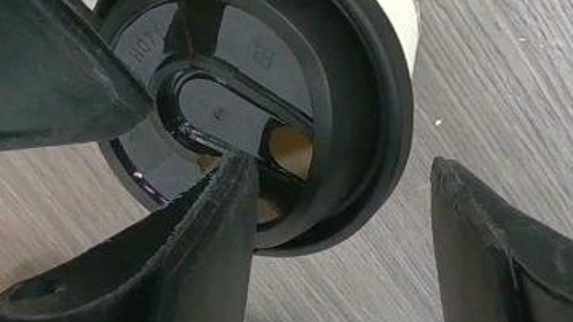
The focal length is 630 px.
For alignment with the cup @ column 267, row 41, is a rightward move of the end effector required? no
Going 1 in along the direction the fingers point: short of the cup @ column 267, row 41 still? no
